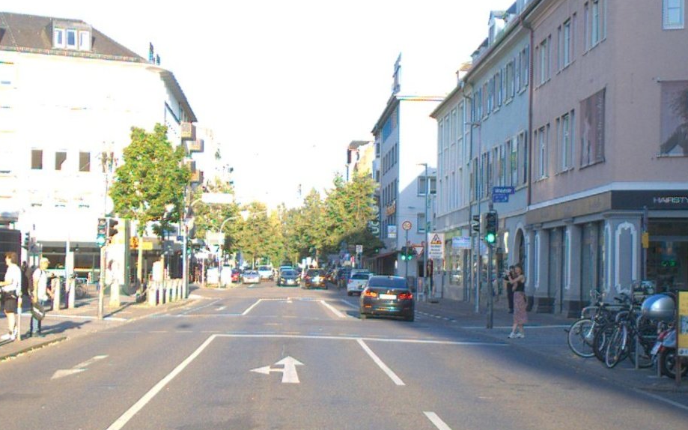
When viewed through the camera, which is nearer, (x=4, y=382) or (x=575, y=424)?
(x=575, y=424)

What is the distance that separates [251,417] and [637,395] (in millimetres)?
5449

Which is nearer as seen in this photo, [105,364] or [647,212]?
[105,364]

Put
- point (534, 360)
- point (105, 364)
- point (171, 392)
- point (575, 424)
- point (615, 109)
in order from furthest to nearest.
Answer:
1. point (615, 109)
2. point (534, 360)
3. point (105, 364)
4. point (171, 392)
5. point (575, 424)

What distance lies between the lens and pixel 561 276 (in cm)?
4351

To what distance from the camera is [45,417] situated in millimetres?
12024

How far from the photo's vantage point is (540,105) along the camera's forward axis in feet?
153

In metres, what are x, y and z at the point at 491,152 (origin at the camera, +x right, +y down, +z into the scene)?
(6.91, -2.78, 56.95)

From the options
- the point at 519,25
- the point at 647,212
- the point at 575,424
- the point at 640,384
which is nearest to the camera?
the point at 575,424

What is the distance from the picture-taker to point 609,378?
1726 cm

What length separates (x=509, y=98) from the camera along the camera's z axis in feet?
174

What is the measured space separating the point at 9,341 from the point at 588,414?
14.0 metres

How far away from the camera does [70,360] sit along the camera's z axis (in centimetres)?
1985

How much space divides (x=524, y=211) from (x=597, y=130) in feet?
39.0

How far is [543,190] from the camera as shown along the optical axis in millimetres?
45743

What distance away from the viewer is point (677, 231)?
40827 mm

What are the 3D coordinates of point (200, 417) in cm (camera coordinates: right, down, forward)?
(-145, 194, 1207)

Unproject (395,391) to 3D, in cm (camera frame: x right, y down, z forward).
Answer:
(63, 205, 1475)

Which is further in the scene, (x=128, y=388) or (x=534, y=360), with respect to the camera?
(x=534, y=360)

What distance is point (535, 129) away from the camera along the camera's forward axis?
47.7 meters

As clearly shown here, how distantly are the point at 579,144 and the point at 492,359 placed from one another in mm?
21332

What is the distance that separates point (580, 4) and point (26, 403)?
30.7 m

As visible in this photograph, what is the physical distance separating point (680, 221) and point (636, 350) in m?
17.3
